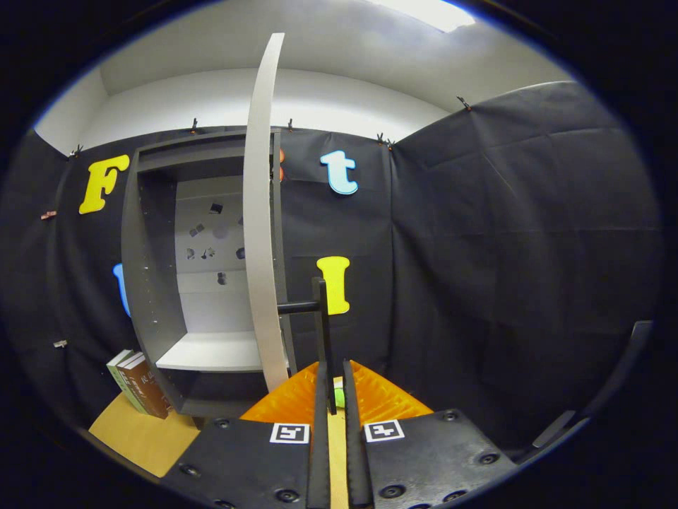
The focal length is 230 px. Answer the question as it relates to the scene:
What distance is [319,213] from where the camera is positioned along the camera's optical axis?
3.576ft

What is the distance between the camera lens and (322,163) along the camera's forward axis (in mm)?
1091

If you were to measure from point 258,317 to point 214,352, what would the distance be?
1.750ft

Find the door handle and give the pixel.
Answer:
(322,333)

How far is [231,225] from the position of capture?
0.702 meters

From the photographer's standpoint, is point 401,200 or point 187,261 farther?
point 401,200

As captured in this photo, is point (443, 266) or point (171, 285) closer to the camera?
point (171, 285)

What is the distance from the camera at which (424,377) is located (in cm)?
106.0

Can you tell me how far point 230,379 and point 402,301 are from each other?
3.076ft

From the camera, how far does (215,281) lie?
68.2 cm

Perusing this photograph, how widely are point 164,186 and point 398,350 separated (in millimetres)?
1449

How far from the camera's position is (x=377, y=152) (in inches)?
47.63

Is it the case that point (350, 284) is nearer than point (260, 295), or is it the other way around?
point (260, 295)

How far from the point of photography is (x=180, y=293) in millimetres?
640

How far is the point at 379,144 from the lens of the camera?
121.8 centimetres

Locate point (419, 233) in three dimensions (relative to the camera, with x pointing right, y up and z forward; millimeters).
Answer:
(407, 122, 1115)

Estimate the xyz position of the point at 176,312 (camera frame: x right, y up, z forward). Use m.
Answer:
(-0.519, -0.206, 0.586)

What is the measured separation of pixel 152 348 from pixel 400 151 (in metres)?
1.469
